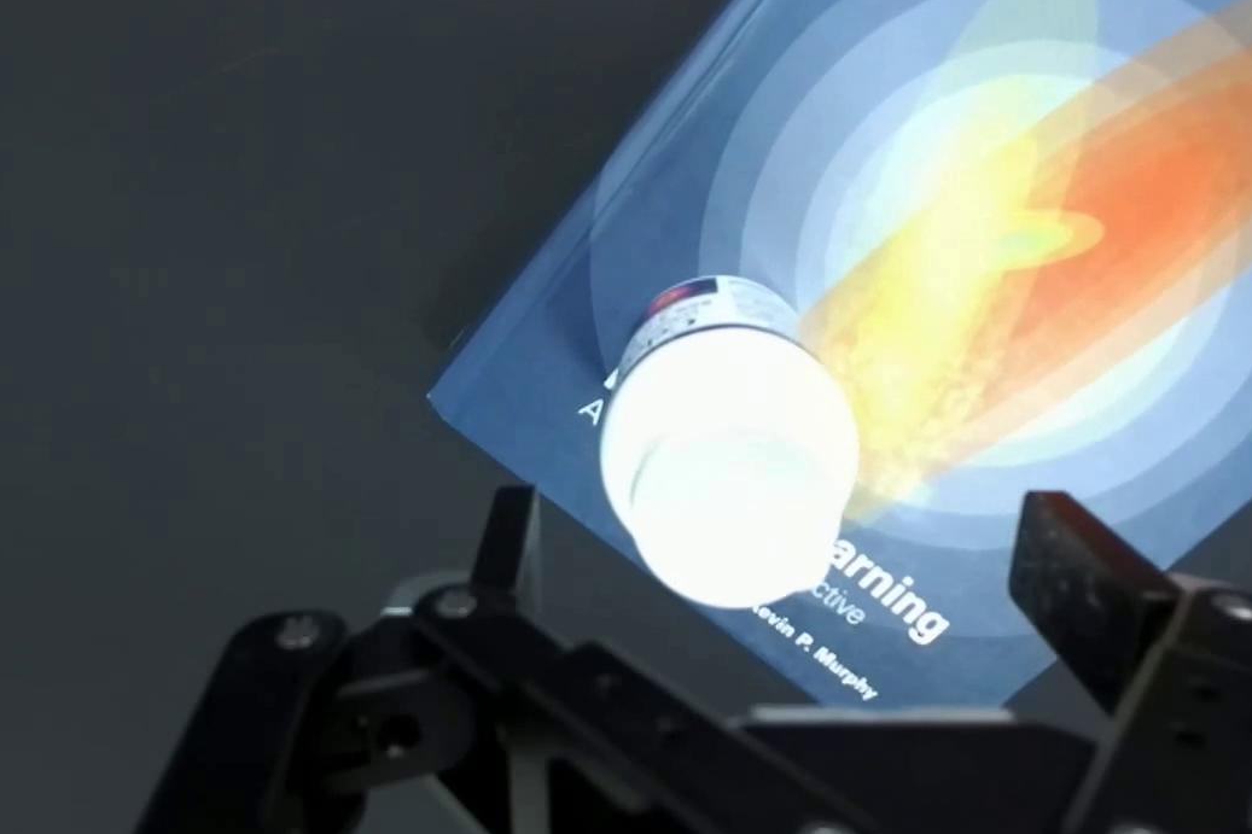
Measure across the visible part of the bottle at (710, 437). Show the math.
True size ≈ 5.5 cm
Edge pixels: (607, 404), (854, 484)
Apparent size = √((854 − 607)² + (484 − 404)²) = 260 px
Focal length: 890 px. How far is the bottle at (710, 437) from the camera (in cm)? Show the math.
Distance = focal length × true size ÷ apparent size = 890 × 5.5 ÷ 260 = 18.8 cm
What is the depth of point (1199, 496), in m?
0.263
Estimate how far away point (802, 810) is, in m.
0.073
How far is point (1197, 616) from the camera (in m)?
0.114
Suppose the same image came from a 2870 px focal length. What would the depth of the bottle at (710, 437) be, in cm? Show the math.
Distance = focal length × true size ÷ apparent size = 2870 × 5.5 ÷ 260 = 60.7 cm
